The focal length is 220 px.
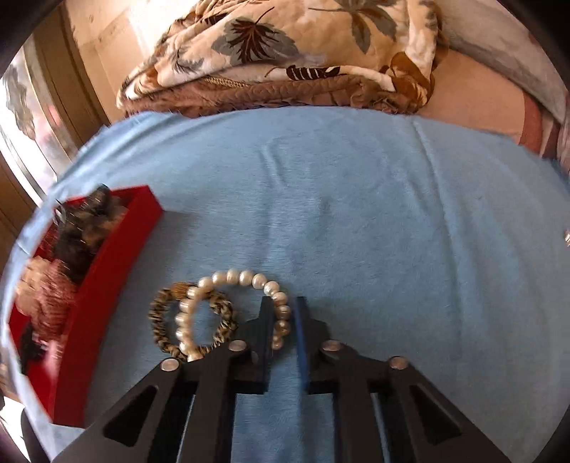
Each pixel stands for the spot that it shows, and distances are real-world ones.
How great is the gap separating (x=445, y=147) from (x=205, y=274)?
303 millimetres

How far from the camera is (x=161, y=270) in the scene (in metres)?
0.153

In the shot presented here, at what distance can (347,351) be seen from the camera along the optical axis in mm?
73

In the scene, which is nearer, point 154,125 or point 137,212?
point 137,212

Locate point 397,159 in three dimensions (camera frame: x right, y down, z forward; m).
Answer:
(0.120, -0.090, 0.190)

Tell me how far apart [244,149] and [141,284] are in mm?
184

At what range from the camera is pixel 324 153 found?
0.685 feet

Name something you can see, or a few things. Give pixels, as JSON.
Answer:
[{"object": "pearl bracelet", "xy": [235, 306]}, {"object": "leopard band", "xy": [188, 323]}]

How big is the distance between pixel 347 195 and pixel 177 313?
6.11 inches

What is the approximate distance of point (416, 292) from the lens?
0.378ft

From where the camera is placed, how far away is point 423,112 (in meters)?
0.265

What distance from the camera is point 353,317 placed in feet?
0.378

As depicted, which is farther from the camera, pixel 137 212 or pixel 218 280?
pixel 137 212

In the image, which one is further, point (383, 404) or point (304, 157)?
point (304, 157)

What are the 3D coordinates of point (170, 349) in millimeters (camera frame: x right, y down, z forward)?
(-68, 63, 111)

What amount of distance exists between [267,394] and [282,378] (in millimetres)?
13

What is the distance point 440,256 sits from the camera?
0.407ft

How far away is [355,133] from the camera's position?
229 millimetres
